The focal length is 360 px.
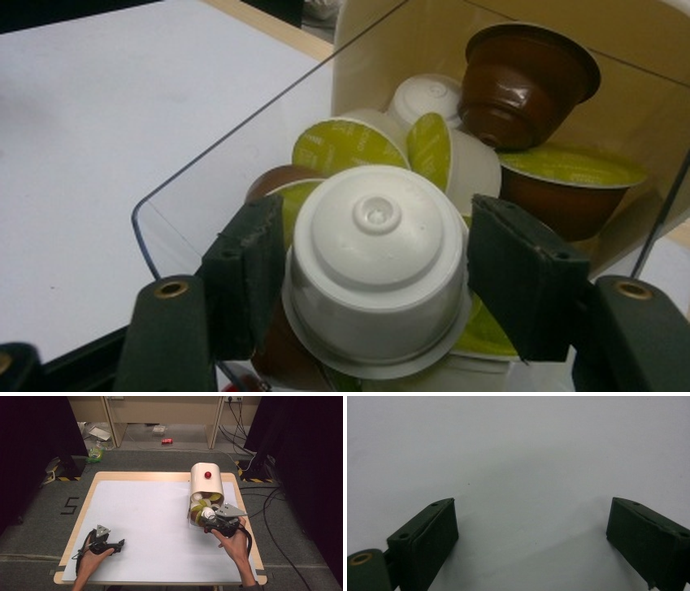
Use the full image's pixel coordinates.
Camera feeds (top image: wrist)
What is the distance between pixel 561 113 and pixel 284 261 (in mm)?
116

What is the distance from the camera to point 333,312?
7.6 cm

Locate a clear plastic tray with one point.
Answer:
(243, 138)

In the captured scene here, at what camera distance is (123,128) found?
33.0 cm

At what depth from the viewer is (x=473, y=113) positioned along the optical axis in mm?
140

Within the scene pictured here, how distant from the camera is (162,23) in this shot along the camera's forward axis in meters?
0.48

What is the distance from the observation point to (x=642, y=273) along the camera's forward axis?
303 millimetres

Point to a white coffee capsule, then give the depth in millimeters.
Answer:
[375, 261], 73 millimeters

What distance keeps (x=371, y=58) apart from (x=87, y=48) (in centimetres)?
41.9

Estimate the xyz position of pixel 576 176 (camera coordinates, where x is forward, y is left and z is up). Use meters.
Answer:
(0.125, -0.081, 0.007)

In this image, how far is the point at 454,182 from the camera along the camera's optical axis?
4.02 inches

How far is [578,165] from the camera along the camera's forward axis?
131 mm

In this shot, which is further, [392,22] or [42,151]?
[42,151]

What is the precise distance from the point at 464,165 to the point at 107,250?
24.6 cm

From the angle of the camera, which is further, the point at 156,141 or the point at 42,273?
the point at 156,141

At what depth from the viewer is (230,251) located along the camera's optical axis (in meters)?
0.07

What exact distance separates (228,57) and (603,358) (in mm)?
474

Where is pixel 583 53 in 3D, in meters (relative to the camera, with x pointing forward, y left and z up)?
(0.122, -0.083, 0.049)

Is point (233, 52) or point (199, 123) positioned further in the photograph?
point (233, 52)
